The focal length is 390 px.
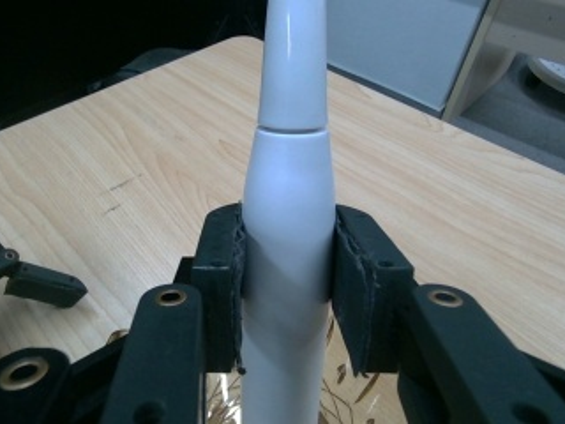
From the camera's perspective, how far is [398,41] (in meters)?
1.323

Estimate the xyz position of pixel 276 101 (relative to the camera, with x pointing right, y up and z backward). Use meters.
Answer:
(-0.002, 0.025, -0.086)

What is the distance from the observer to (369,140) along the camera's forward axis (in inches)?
14.44

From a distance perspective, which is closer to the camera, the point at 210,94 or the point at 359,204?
the point at 359,204

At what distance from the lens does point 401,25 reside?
4.227 feet

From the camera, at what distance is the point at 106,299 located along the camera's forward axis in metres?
0.241

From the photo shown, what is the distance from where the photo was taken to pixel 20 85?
118.8 cm

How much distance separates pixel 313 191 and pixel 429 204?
0.825 feet

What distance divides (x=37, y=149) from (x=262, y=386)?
1.103 feet

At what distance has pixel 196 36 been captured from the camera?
156.3cm

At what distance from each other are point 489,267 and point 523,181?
4.27 inches

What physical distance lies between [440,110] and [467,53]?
20.3cm

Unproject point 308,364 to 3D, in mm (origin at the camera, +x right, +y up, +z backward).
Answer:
(7, -40, -102)

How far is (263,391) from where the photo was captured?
0.104 metres

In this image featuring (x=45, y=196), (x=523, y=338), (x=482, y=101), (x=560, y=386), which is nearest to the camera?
(x=560, y=386)

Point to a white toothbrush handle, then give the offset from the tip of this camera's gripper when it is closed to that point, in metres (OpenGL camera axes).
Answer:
(286, 239), offset (0.001, 0.000, 0.024)

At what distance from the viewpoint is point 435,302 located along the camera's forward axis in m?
0.070

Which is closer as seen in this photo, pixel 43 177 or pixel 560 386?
pixel 560 386
